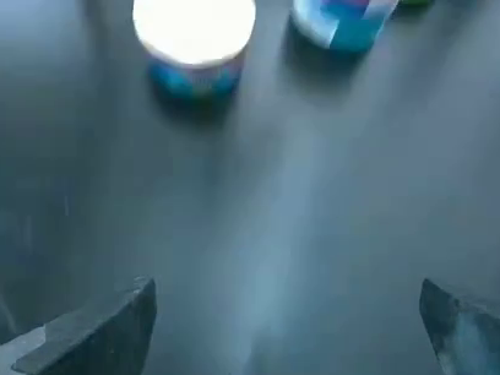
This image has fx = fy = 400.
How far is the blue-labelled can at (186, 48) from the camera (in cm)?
28.3
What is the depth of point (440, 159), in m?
0.326
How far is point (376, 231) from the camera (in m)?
0.299
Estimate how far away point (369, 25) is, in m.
0.319
